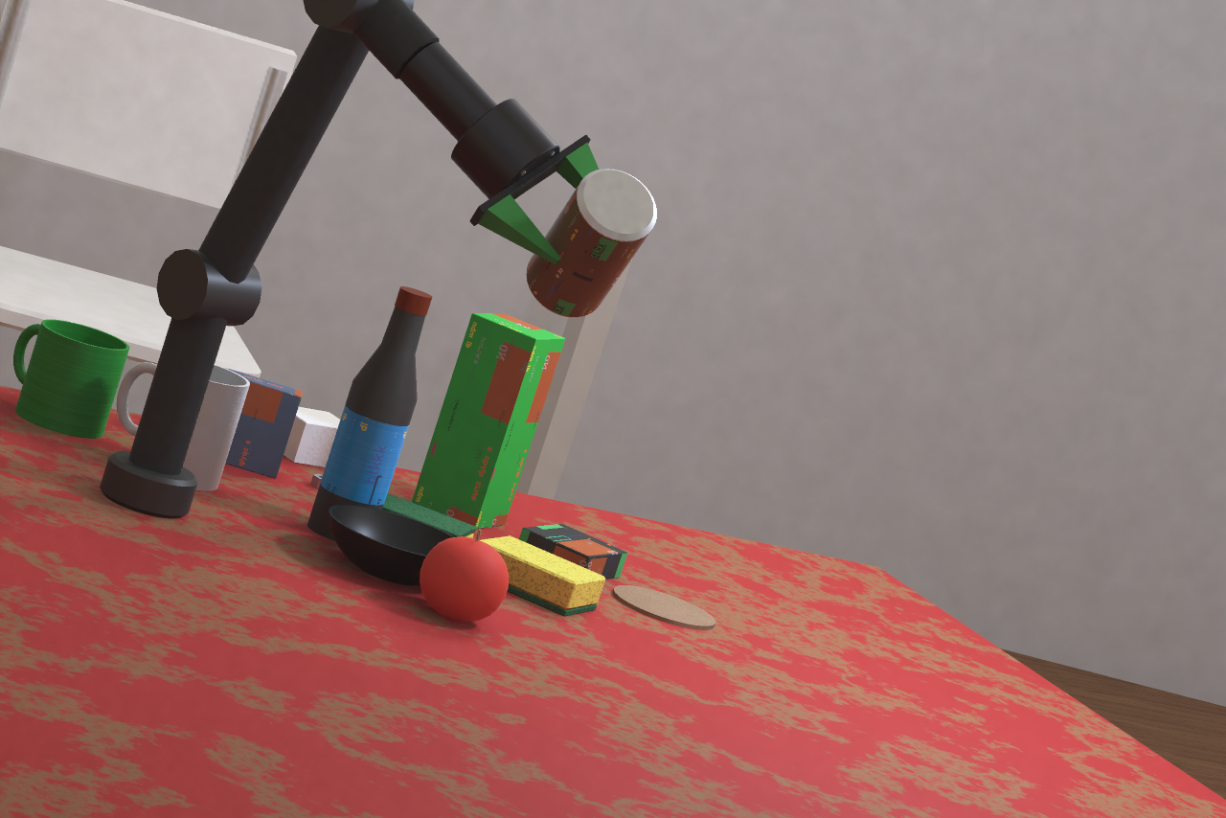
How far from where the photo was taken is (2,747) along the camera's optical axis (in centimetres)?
224.7

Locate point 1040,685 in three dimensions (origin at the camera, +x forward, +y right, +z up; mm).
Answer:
(3447, 425, -274)

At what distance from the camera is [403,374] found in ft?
10.072

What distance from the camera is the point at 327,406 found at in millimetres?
6364

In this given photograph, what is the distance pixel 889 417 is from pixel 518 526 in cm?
331.4

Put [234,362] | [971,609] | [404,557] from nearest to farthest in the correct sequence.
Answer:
[404,557] < [234,362] < [971,609]

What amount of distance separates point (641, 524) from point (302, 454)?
1.361ft

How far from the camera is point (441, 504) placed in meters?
3.323

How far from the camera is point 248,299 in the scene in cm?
295.8

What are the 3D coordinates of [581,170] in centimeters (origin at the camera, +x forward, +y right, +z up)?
(273.3, -2.5, 18.7)

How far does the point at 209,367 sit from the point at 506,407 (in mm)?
410

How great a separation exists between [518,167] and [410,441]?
3.752m

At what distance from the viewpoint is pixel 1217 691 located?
6963 millimetres

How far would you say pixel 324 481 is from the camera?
3.092 m

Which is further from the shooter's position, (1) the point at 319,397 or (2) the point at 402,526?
(1) the point at 319,397

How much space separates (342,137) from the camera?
624.5 cm

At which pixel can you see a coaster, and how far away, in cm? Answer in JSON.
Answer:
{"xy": [664, 607], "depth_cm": 322.8}

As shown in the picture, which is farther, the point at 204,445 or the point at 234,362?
the point at 234,362
